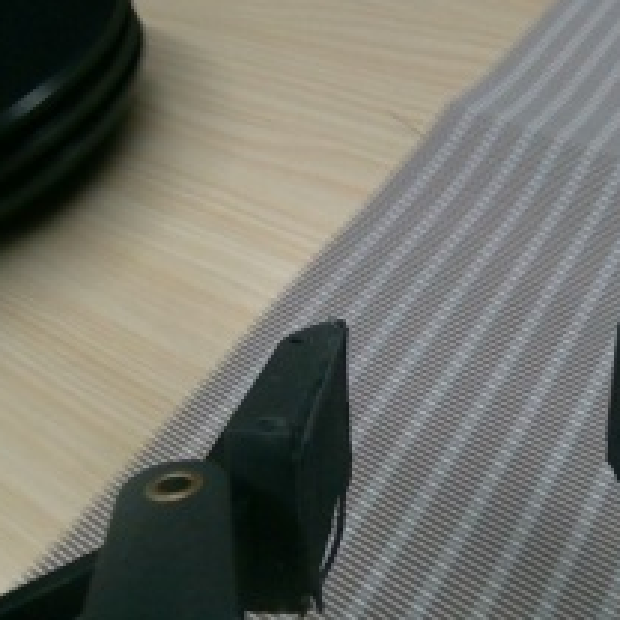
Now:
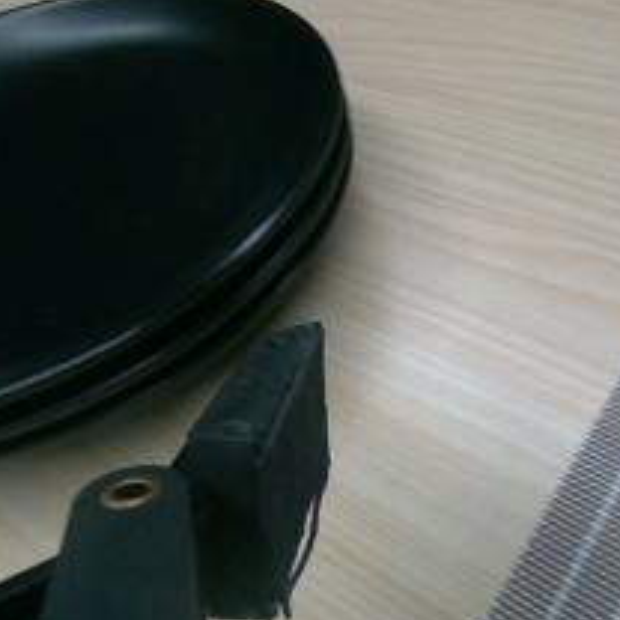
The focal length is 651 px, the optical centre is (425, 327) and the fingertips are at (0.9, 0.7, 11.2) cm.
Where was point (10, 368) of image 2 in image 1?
out of view
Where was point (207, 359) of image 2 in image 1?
out of view
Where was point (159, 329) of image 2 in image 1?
out of view
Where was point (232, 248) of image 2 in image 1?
[7, 105]
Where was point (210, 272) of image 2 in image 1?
out of view
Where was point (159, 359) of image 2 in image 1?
out of view
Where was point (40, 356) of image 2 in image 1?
out of view
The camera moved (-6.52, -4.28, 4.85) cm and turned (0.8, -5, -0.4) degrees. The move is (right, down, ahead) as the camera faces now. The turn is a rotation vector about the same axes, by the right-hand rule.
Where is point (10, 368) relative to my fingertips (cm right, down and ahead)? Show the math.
In image 1: out of view, so can't triangulate
Depth by eye: about 14.5 cm
Right of the camera = (x - centre x) * depth / focal length = (10 - 425) * 14.5 / 651 = -9.2 cm
Down from the camera = (y - centre y) * depth / focal length = (368 - 327) * 14.5 / 651 = 0.9 cm
Offset = (right, down, depth) - fingertips = (-9.2, 0.9, 14.5) - (0.9, 0.7, 11.2) = (-10.1, 0.2, 3.3) cm
Would the fingertips close on that exact spot? no
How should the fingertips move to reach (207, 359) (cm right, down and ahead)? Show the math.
In image 1: out of view, so can't triangulate
Depth by eye: about 16.9 cm
Right of the camera = (x - centre x) * depth / focal length = (207 - 425) * 16.9 / 651 = -5.7 cm
Down from the camera = (y - centre y) * depth / focal length = (359 - 327) * 16.9 / 651 = 0.8 cm
Offset = (right, down, depth) - fingertips = (-5.7, 0.8, 16.9) - (0.9, 0.7, 11.2) = (-6.6, 0.1, 5.7) cm
Would the fingertips close on that exact spot? no
